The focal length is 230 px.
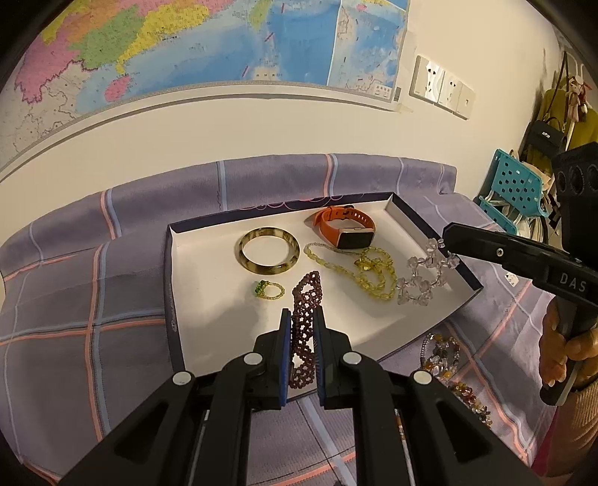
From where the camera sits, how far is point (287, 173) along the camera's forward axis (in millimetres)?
318

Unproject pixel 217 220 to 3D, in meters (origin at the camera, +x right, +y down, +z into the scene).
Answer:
(-0.087, -0.041, 0.229)

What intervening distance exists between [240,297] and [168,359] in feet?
0.275

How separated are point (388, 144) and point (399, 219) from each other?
180 millimetres

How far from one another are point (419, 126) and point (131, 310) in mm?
554

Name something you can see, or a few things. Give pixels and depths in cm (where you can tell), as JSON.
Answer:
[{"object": "yellow bead necklace", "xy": [358, 269]}, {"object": "bangle", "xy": [268, 251]}, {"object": "orange watch", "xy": [345, 232], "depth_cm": 23.5}, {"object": "clear crystal bracelet", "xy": [422, 279]}, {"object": "purple beaded bracelet", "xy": [305, 299]}, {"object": "small green-stone ring", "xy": [268, 289]}]

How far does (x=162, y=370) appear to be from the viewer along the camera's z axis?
138 millimetres

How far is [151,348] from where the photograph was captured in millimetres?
147

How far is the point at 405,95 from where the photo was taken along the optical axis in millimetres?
306

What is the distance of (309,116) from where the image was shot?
0.946 ft

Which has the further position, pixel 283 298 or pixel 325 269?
pixel 325 269

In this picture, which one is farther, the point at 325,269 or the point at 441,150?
the point at 441,150

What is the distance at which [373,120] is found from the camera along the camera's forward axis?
1.080 feet

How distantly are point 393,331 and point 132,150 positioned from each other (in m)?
0.366

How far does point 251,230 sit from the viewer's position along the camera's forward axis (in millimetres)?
250

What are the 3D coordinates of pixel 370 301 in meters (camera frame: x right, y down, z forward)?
(0.067, 0.041, 0.208)

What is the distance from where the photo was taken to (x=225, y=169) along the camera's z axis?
0.281m
